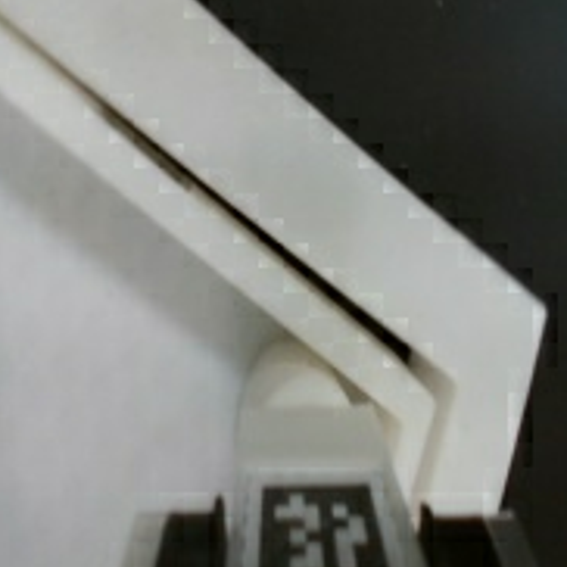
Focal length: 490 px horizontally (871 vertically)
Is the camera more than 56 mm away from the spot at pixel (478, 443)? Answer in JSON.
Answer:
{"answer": true}
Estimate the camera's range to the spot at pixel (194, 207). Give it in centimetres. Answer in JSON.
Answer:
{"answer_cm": 11}
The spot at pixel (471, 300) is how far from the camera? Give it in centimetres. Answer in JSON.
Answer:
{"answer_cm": 12}
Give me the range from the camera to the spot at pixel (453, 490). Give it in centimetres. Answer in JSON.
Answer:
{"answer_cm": 13}
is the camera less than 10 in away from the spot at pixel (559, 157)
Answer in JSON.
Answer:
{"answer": true}
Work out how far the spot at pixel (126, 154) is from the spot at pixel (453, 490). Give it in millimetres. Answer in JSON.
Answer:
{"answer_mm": 94}
